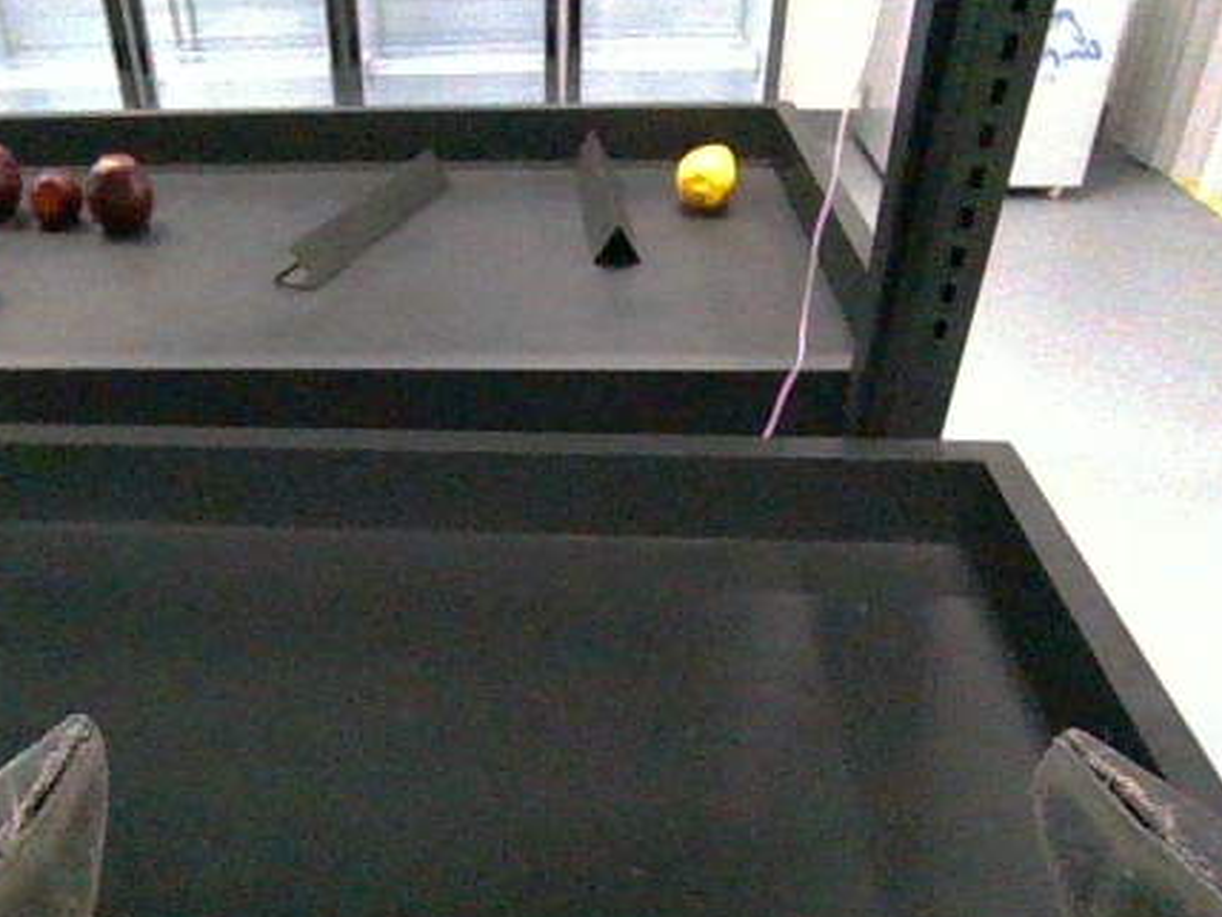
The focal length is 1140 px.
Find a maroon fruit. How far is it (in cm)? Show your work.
Position in the image: (118, 181)
Edges: (121, 155), (121, 235)
Apparent size = 235 - 155 = 80 px
Physical size ≈ 9.3 cm
Distance = focal length * physical size / apparent size = 1140 * 9.3 / 80 = 132.5 cm
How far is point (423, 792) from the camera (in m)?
0.62
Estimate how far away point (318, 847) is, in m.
0.59
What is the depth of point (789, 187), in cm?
140.7
